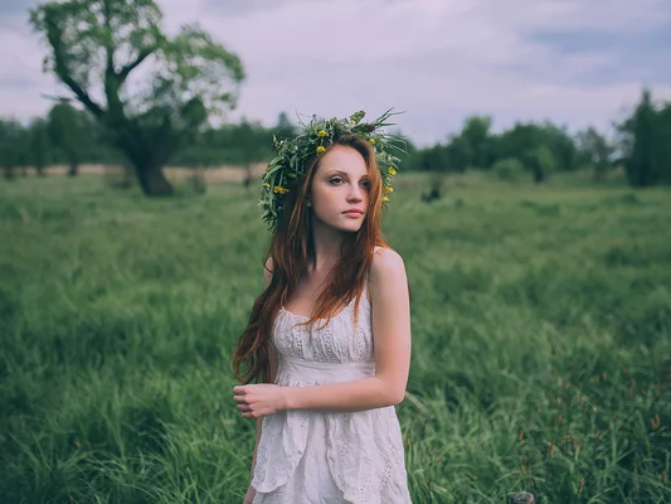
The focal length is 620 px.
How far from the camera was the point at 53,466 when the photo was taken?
301cm

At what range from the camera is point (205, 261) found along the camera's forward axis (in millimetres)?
8121

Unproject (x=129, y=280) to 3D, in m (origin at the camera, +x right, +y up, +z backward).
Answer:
(-2.35, -0.32, -7.03)

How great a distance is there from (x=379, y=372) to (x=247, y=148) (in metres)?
25.0

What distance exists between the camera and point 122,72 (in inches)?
798

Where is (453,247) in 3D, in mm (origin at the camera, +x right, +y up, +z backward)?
(1869, 70, -9803)

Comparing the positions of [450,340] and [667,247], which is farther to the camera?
[667,247]

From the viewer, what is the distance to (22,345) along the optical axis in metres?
4.64

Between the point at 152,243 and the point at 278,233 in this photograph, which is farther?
the point at 152,243

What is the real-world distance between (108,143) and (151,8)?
16.1ft

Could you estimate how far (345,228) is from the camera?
5.65 ft

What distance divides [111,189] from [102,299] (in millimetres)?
16267

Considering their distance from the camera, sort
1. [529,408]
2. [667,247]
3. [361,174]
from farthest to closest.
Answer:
[667,247] > [529,408] > [361,174]

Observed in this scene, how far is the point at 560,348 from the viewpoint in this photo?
4.76 meters

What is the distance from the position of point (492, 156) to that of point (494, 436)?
66298 millimetres

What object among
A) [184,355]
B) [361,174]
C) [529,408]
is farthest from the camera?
[184,355]

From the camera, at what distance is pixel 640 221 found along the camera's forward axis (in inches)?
527

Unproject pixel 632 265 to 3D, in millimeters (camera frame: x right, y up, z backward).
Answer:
(4035, -180, -8443)

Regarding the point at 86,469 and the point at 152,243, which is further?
the point at 152,243

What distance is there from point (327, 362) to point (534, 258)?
24.2ft

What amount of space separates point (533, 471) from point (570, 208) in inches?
582

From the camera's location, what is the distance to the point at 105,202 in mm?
15919

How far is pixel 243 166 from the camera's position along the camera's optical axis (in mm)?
25146
